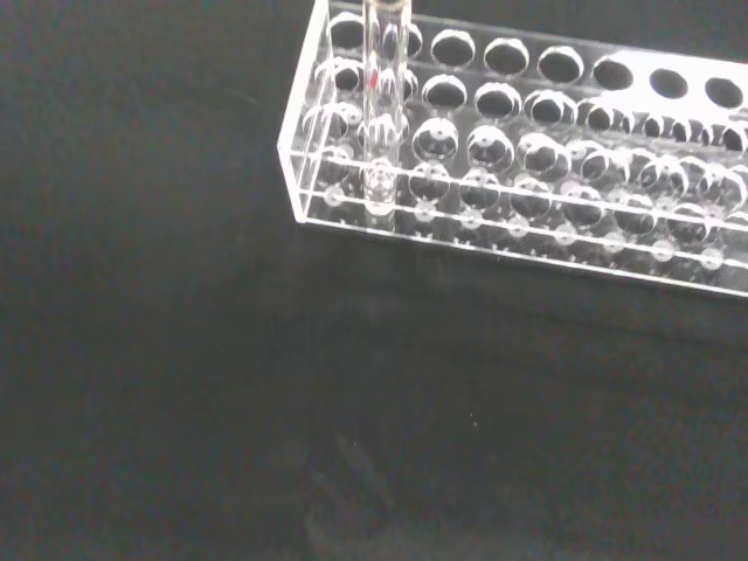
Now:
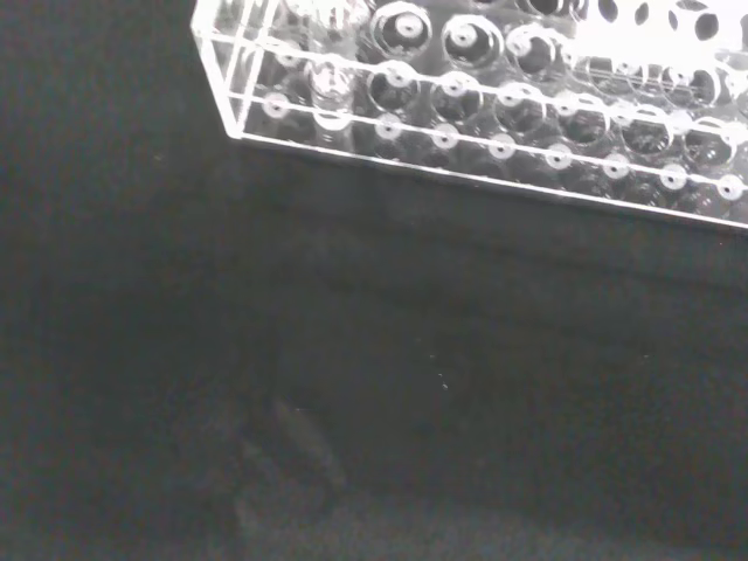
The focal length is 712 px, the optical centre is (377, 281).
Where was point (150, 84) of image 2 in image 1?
[232, 180]
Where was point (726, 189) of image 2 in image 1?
[707, 262]
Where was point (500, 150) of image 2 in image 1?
[517, 230]
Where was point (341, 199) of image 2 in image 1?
[387, 270]
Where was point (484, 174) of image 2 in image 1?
[504, 248]
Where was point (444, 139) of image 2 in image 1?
[470, 222]
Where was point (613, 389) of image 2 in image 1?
[616, 428]
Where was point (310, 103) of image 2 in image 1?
[362, 195]
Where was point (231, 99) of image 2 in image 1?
[300, 194]
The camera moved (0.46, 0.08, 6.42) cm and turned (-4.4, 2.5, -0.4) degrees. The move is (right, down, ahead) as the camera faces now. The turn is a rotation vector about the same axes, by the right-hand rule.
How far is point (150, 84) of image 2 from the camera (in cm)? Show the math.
Same point in image 1: (232, 180)
Lens distortion: small
With the camera's turn undone = (232, 180) rotated by (4.4, -2.5, 0.4) degrees = (198, 121)
Parallax in x = 198 - 150 = 48 px
Pixels from centre = 198 - 377 = -179 px
Depth = (focal length * move right - pixels from centre * move ahead) / parallax = (712 * 0.46 - (-179) * 6.42) / 48 = (327.52 - (-1149.18)) / 48 = 1476.7 / 48 = 30.8 cm
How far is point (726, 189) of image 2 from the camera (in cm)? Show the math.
Same point in image 1: (707, 262)
Lens distortion: small
With the camera's turn undone = (707, 262) rotated by (4.4, -2.5, 0.4) degrees = (672, 210)
Parallax in x = 672 - 726 = -54 px
Pixels from centre = 672 - 377 = 295 px
Depth = (focal length * move right - pixels from centre * move ahead) / parallax = (712 * 0.46 - 295 * 6.42) / (-54) = (327.52 - 1893.9) / (-54) = -1566.38 / (-54) = 29.0 cm
